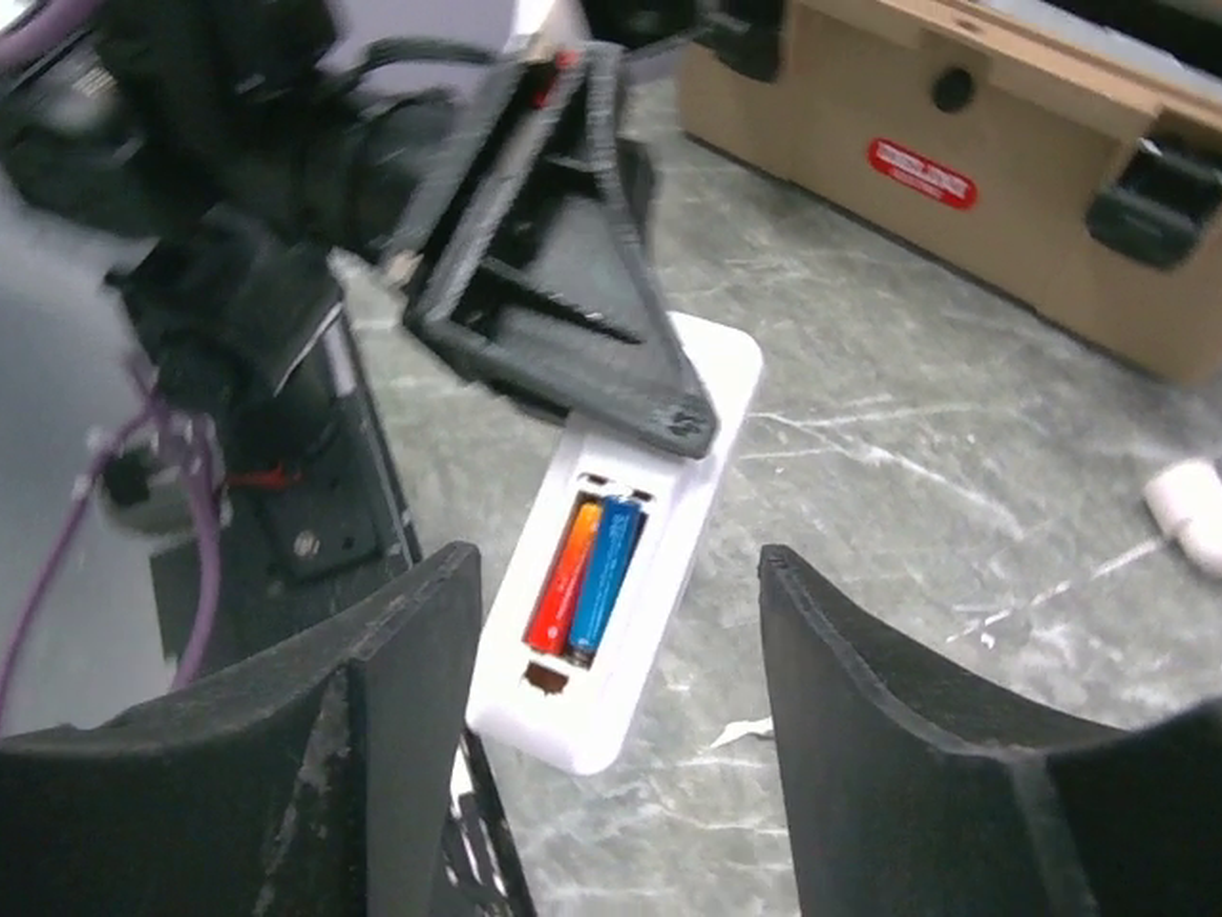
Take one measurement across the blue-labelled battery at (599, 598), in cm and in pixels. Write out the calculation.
Actual size ≈ 4.4 cm
Opposite edges: (584, 660), (624, 499)
Size in the image = √((624 - 584)² + (660 - 499)²) = 166 px
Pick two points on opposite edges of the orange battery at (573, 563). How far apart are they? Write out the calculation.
Actual size ≈ 4.3 cm
Opposite edges: (540, 652), (597, 504)
Size in the image = √((597 - 540)² + (652 - 504)²) = 159 px
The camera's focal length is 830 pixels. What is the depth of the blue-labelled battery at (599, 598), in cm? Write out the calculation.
Depth = focal length · actual size / size in the image = 830 · 4.4 / 166 = 22.0 cm
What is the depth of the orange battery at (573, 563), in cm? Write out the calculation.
Depth = focal length · actual size / size in the image = 830 · 4.3 / 159 = 22.4 cm
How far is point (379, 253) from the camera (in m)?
0.26
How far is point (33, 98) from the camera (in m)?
0.26
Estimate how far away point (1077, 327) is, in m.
0.53
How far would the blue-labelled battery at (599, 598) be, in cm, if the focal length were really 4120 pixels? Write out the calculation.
Depth = focal length · actual size / size in the image = 4120 · 4.4 / 166 = 109.2 cm
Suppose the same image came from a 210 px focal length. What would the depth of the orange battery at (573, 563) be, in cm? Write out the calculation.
Depth = focal length · actual size / size in the image = 210 · 4.3 / 159 = 5.7 cm
